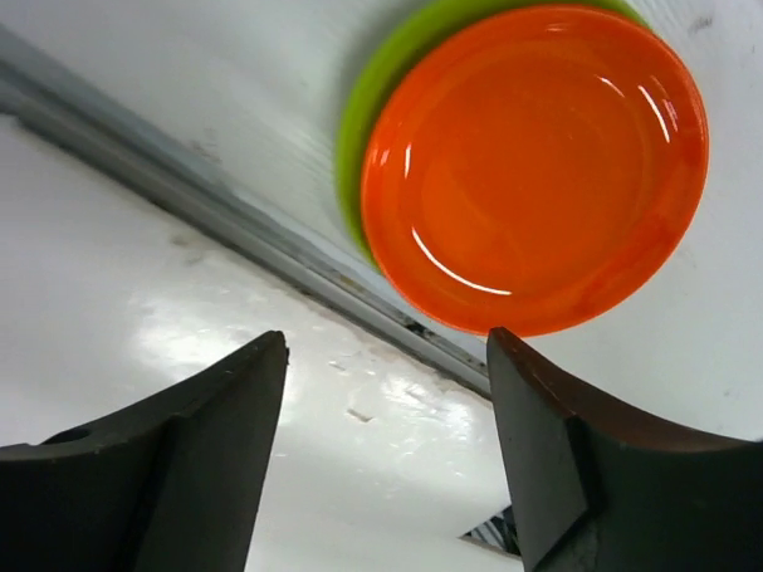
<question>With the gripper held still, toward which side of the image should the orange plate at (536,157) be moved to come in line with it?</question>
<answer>left</answer>
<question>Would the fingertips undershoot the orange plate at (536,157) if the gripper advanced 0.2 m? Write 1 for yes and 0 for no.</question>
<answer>0</answer>
